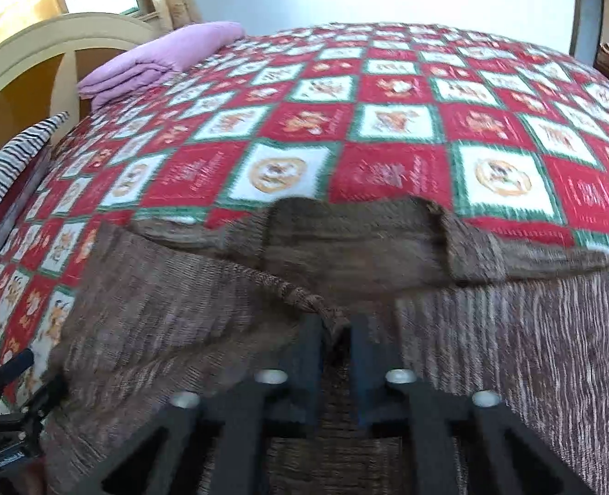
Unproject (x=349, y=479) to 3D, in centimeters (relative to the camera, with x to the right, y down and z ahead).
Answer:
(1.6, 9.7, 8.7)

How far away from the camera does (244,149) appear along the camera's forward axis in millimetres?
264

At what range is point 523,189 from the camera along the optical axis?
0.162m

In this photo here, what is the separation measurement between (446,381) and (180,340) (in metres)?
0.141

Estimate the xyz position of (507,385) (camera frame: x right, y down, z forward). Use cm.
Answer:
(9.1, 6.4, 9.3)

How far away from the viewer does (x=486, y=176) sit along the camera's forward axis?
17.8 centimetres

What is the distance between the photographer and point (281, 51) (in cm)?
53.7

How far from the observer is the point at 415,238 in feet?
0.511

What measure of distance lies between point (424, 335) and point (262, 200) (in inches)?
5.94

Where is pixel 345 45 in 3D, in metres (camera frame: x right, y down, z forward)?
(0.076, -0.431, 0.482)

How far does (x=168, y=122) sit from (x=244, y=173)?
25.5cm

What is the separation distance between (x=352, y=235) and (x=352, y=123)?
15.3cm

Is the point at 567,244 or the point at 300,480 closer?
the point at 300,480

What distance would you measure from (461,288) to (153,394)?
0.175 m

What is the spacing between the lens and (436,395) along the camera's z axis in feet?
0.199

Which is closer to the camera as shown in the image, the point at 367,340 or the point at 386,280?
the point at 367,340

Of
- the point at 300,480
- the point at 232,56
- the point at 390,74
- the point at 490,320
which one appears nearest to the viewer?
the point at 300,480

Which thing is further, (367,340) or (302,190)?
(302,190)

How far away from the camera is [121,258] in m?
0.183

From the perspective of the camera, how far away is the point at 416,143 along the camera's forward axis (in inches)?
8.87

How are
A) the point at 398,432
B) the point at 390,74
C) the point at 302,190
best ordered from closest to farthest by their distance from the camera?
1. the point at 398,432
2. the point at 302,190
3. the point at 390,74

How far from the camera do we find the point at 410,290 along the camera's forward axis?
0.138 m

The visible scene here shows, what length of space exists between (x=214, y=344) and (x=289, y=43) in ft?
2.448
